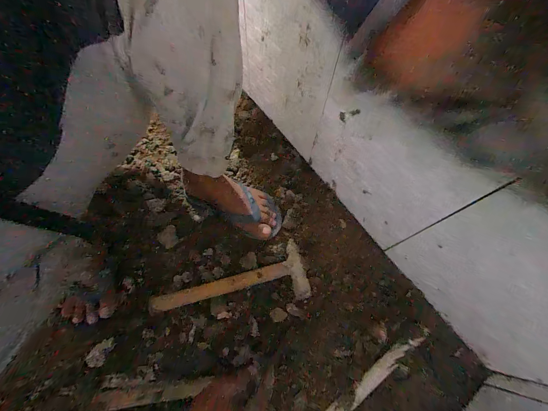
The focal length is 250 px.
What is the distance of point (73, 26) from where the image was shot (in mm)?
197

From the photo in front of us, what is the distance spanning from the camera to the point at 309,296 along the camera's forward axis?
481 millimetres

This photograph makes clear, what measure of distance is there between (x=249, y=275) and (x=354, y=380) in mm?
270

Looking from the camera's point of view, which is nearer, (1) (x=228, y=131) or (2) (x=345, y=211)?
(1) (x=228, y=131)

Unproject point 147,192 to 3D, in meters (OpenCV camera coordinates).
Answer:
(-0.301, -0.031, 0.586)

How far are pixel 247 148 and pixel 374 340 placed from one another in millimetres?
519

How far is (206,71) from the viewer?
0.854 ft

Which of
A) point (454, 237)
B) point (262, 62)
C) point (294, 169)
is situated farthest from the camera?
point (294, 169)

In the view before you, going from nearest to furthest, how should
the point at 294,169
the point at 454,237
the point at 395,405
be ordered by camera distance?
the point at 454,237 → the point at 395,405 → the point at 294,169

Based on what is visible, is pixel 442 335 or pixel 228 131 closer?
pixel 228 131

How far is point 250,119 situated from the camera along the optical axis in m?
0.667

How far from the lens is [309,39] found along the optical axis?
0.365 metres

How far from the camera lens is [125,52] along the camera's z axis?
0.224 meters

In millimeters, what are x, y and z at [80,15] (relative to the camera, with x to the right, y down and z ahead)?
(-150, -147, 191)

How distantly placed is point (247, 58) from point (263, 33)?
9.8 centimetres

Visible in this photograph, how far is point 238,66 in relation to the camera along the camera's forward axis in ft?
0.902

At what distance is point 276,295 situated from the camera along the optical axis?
0.493m

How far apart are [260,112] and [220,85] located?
0.396 m

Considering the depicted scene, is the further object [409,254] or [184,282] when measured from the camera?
[184,282]

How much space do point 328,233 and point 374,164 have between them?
20.4 centimetres

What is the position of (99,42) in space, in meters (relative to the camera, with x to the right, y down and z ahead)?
(-0.150, -0.139, 0.211)

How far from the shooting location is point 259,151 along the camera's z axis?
2.124ft

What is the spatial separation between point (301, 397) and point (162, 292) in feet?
1.060
